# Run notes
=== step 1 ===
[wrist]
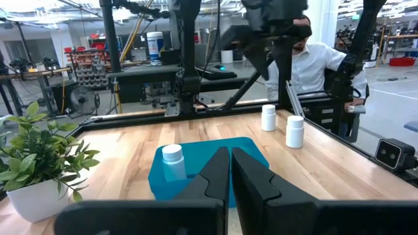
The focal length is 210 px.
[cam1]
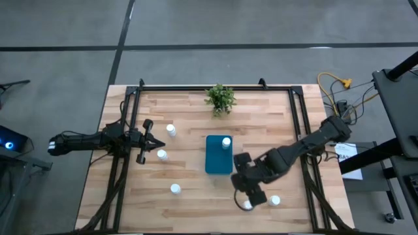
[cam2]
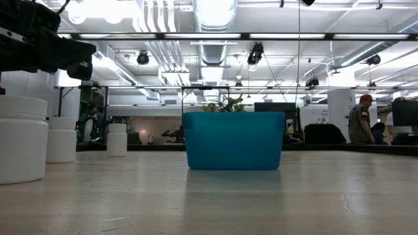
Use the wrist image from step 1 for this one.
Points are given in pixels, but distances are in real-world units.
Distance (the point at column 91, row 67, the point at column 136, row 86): 3.249 m
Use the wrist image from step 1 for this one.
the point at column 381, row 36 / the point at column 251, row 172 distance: 5.191 m
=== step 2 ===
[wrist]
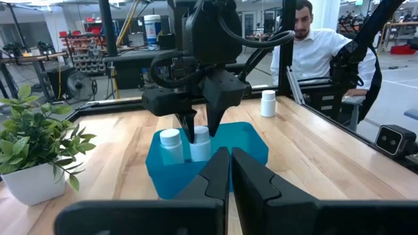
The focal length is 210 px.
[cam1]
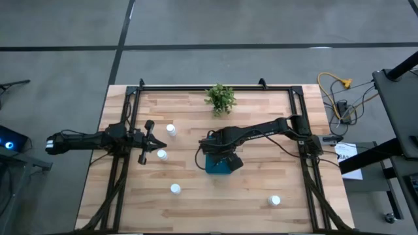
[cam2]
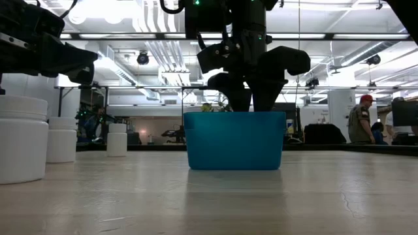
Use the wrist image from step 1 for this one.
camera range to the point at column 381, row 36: 3.891 m
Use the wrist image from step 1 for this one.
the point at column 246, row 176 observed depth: 0.075 m
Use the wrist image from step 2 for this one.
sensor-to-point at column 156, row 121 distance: 0.615 m
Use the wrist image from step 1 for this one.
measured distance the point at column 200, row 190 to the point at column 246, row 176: 0.020 m
